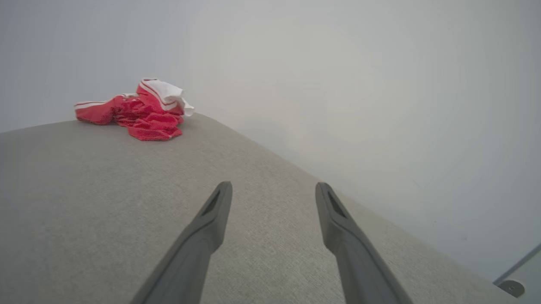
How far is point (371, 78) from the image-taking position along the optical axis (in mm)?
489

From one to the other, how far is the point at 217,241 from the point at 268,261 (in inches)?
6.36

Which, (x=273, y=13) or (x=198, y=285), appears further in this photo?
(x=273, y=13)

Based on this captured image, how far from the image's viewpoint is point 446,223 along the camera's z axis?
17.87 inches

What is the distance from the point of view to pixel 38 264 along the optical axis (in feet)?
0.603

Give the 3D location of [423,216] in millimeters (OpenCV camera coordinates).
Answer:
(362, 152, 480)

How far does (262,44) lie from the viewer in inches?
25.34

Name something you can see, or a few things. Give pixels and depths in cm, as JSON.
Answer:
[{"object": "plain white wall", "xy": [340, 62], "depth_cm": 52.3}]

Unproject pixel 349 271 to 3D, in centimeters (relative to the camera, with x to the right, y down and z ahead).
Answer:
(2.6, 3.9, 6.6)

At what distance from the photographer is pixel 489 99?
37.3cm

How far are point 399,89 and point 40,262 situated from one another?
62.0cm

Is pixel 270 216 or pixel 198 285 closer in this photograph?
pixel 198 285

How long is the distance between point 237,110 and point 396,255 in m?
0.641

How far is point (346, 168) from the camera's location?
0.570 m

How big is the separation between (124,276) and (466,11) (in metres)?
0.638

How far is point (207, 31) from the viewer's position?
76.6 cm

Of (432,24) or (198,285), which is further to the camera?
(432,24)

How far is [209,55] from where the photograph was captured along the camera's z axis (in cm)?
78.8
